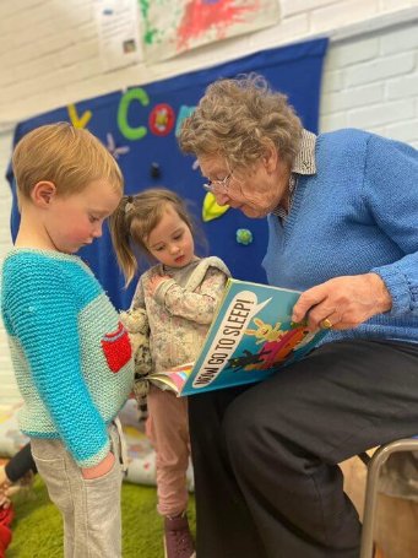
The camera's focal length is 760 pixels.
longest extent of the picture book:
0.3 meters.
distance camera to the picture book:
1.2 meters.
